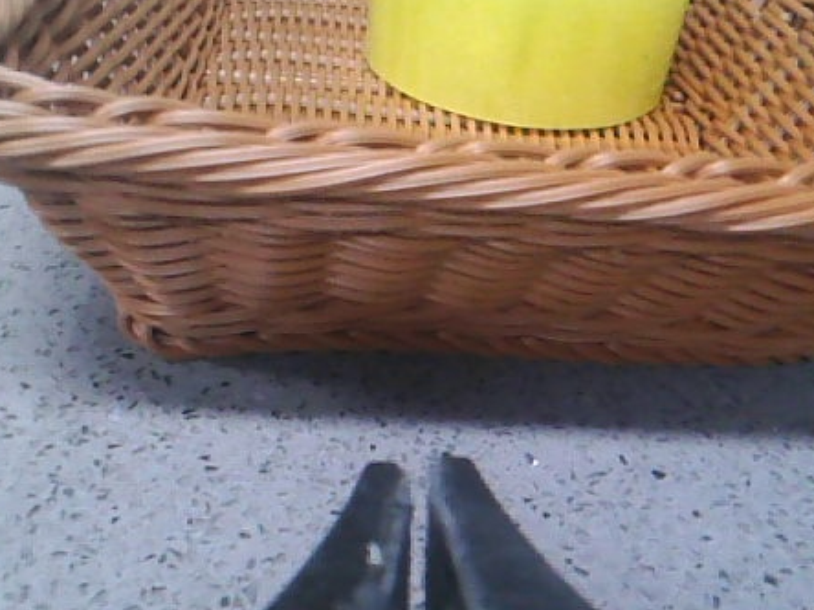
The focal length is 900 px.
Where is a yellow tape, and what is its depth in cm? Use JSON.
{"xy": [536, 15], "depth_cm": 27.6}
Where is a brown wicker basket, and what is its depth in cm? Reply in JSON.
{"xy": [435, 239], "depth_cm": 16.2}
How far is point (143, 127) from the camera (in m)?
0.144
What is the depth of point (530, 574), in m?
0.083
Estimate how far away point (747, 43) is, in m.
0.311
